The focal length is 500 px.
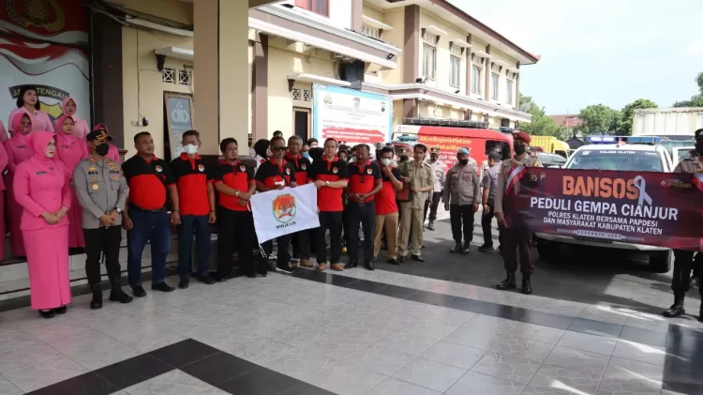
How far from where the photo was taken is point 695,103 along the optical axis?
49.4m

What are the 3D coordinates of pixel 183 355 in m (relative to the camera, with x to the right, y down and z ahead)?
(-1.41, 1.32, 4.19)

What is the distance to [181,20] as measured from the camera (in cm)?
1041

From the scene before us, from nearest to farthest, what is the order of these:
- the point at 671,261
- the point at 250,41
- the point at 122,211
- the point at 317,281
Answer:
1. the point at 122,211
2. the point at 317,281
3. the point at 671,261
4. the point at 250,41

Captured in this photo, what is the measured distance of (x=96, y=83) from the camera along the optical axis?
9.15 meters

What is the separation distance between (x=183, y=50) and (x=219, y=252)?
5.50 m

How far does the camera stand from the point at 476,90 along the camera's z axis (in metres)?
28.7

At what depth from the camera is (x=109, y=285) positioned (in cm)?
604

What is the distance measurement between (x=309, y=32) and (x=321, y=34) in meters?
0.56

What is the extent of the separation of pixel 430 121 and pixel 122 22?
35.7ft

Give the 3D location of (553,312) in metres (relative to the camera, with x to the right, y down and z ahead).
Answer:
(2.21, 1.26, 5.49)

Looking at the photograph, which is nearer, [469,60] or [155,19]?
[155,19]

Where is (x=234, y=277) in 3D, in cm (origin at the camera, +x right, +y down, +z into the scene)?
(-158, 108, 679)

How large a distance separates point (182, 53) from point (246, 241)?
536 centimetres

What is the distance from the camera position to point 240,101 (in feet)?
24.0

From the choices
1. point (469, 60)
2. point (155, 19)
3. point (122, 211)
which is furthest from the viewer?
point (469, 60)

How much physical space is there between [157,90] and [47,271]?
621 centimetres

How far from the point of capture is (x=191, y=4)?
1054 centimetres

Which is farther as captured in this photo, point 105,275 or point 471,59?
point 471,59

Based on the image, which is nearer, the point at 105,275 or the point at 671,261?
the point at 105,275

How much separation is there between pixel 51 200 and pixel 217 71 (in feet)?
9.64

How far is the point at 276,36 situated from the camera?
13.3 metres

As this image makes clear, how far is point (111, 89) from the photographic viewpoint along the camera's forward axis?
9242mm
